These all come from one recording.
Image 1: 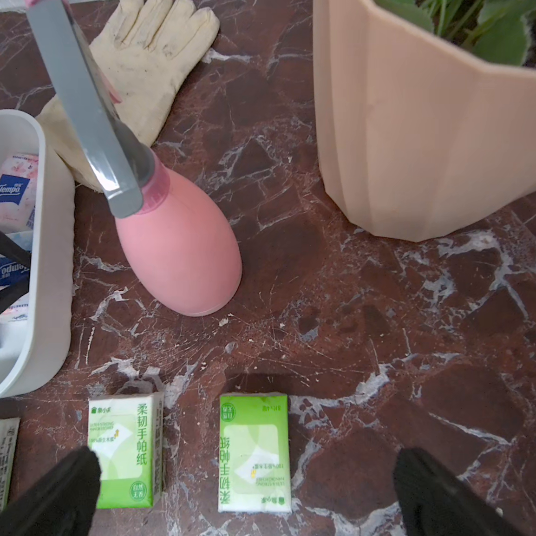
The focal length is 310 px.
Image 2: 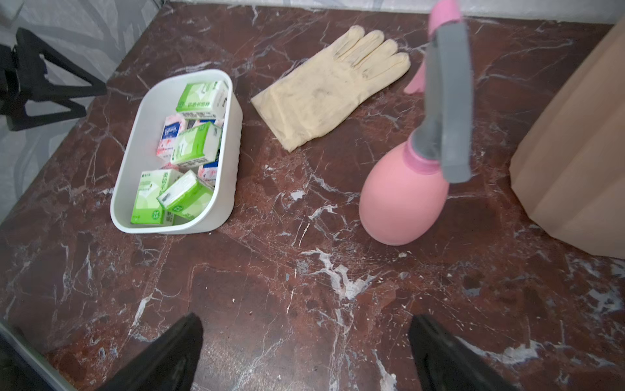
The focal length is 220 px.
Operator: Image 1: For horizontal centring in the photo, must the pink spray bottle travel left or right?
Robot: right
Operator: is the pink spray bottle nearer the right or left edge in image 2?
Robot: right
